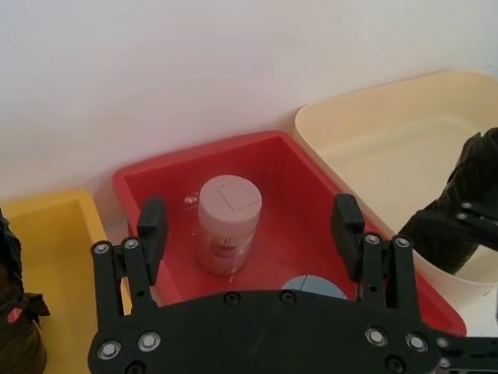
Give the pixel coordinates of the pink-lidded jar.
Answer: [229, 223]
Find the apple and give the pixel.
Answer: I can't answer that: there isn't an apple in the photo.
